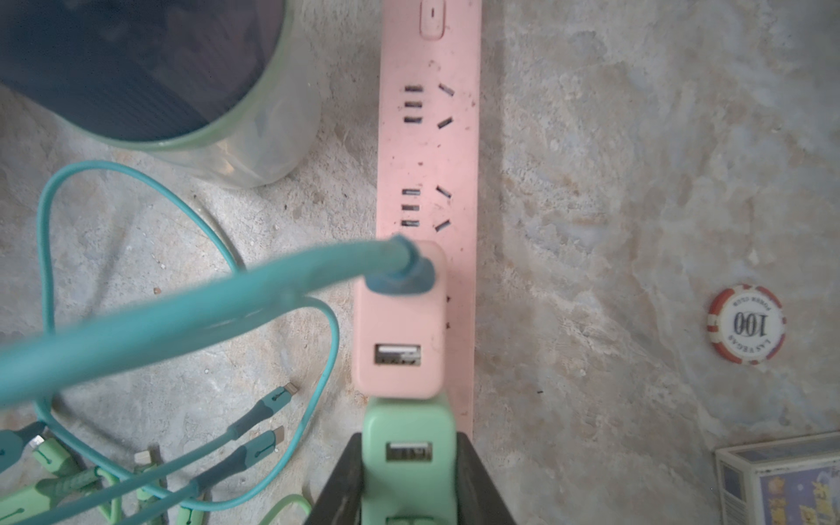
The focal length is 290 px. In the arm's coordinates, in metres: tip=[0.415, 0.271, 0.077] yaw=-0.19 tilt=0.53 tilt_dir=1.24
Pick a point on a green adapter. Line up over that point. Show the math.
Green adapter: pixel (409, 431)
Going straight down, the gripper lands at: (408, 446)
Error right in the image ≈ -0.001 m
Error up in the image ≈ 0.011 m
Image right, in the arm's axes = (cos(yaw), sin(yaw)) = (cos(-0.19), sin(-0.19)) = (0.982, -0.189)
Image up, in the arm's axes = (-sin(yaw), cos(yaw)) = (0.189, 0.982)
Move = error right × image right + error up × image up = -0.001 × (0.982, -0.189) + 0.011 × (0.189, 0.982) = (0.001, 0.011) m
New position = tip + move = (0.415, 0.271) + (0.001, 0.011) = (0.416, 0.282) m
Distance to move = √(0.001² + 0.011²) = 0.011 m
Already lined up (within 0.02 m)? 0.011 < 0.02, so yes
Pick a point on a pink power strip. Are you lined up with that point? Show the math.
Pink power strip: pixel (427, 184)
Going straight down, the gripper lands at: (408, 446)
Error right in the image ≈ 0.010 m
Error up in the image ≈ 0.092 m
Image right, in the arm's axes = (cos(yaw), sin(yaw)) = (cos(-0.19), sin(-0.19)) = (0.982, -0.189)
Image up, in the arm's axes = (-sin(yaw), cos(yaw)) = (0.189, 0.982)
Move = error right × image right + error up × image up = 0.010 × (0.982, -0.189) + 0.092 × (0.189, 0.982) = (0.027, 0.088) m
New position = tip + move = (0.415, 0.271) + (0.027, 0.088) = (0.442, 0.359) m
Distance to move = √(0.027² + 0.088²) = 0.092 m
Lined up (within 0.02 m)? 0.092 ≥ 0.02, so no
